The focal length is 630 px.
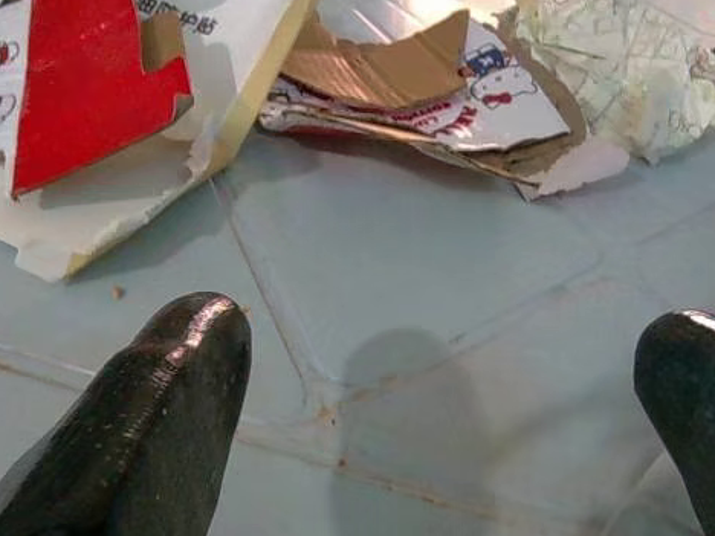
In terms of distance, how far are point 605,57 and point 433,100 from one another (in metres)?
0.08

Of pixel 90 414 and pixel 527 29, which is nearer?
pixel 90 414

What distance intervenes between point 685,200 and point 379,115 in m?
0.12

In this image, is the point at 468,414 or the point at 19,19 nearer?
the point at 468,414

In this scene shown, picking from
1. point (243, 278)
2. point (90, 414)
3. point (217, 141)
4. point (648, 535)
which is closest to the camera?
point (90, 414)

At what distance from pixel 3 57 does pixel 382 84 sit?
0.13 m

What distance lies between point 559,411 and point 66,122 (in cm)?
15.7

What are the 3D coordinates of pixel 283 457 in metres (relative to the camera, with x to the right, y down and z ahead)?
(-0.016, 0.040, 0.134)

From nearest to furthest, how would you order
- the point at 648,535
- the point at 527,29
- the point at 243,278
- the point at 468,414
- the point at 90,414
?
the point at 90,414, the point at 648,535, the point at 468,414, the point at 243,278, the point at 527,29

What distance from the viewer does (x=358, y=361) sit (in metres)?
0.15

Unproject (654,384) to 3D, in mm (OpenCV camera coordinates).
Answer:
(48, 19, 97)

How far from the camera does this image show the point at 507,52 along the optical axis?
0.26m

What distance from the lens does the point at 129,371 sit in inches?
3.00

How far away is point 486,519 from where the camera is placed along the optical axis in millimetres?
127

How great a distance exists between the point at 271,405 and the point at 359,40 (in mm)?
209

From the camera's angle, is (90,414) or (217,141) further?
(217,141)

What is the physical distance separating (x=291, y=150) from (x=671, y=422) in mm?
161

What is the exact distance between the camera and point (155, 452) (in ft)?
0.22

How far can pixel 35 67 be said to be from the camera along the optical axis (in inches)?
8.21

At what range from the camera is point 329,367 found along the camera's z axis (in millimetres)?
153

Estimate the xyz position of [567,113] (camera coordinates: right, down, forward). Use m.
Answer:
(0.080, -0.059, 0.234)

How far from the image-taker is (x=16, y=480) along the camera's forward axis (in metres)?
0.06

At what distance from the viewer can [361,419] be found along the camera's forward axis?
0.14 m
